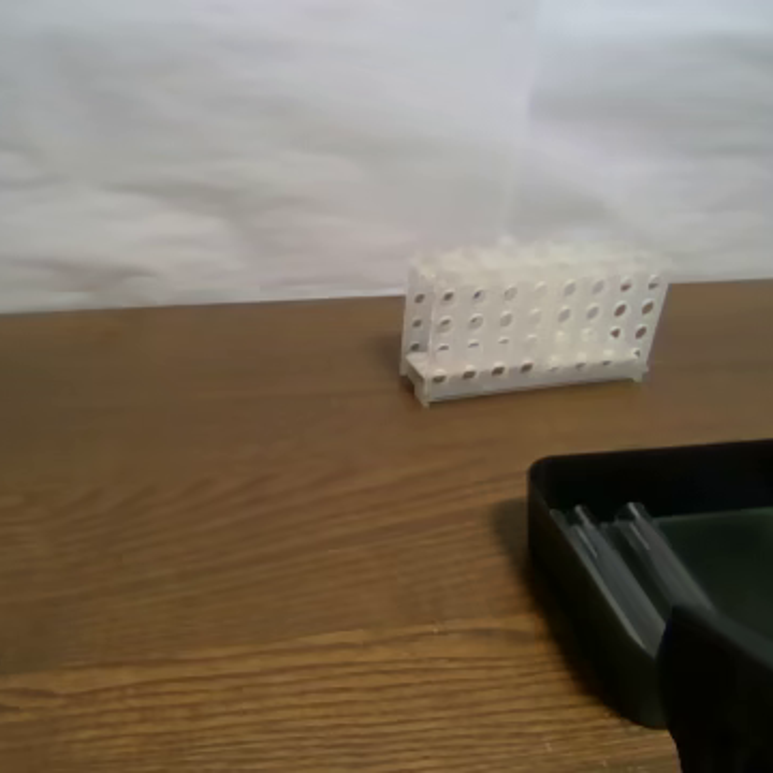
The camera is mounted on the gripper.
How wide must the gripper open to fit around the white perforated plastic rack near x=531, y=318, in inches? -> I'd say 4.0 inches.
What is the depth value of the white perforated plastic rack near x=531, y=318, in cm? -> I'd estimate 47.3 centimeters.
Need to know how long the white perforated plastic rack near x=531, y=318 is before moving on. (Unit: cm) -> I'd say 18.2 centimeters.
